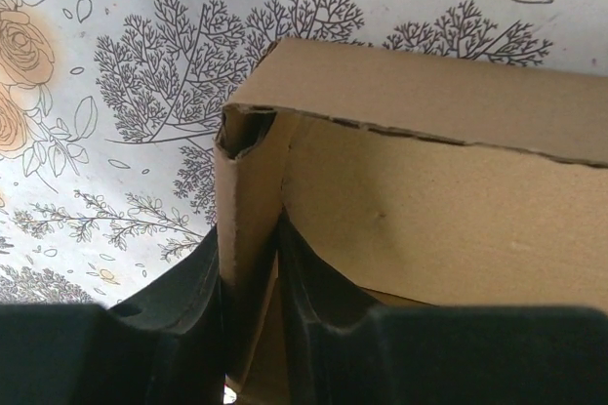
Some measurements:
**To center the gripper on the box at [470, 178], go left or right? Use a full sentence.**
In this image, the box at [470, 178] sits on the gripper's right.

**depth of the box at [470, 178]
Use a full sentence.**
Along the camera's viewing axis, the box at [470, 178] is 0.117 m out.

